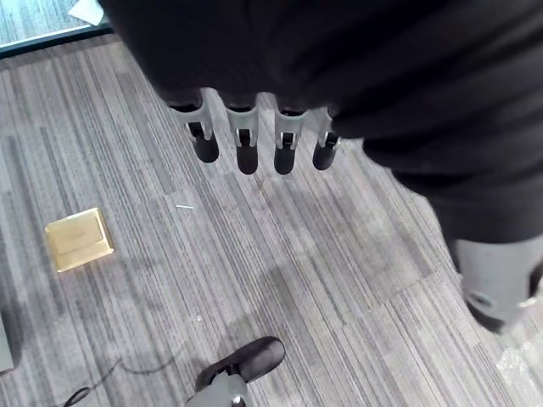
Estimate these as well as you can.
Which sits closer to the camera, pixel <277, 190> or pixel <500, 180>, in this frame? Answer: pixel <500, 180>
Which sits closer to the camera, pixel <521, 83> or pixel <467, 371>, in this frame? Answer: pixel <521, 83>
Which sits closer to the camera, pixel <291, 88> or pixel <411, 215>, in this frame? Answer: pixel <291, 88>
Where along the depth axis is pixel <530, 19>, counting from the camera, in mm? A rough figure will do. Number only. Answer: 61
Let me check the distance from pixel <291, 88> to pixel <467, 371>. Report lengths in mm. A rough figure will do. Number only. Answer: 860
